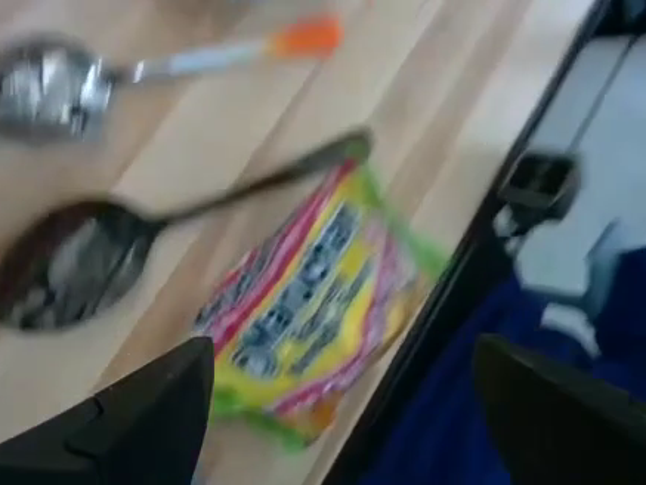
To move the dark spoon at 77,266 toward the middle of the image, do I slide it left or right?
Right.
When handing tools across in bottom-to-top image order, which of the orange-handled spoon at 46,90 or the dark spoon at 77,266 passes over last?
The orange-handled spoon.
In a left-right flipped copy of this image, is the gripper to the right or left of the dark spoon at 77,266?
Left.
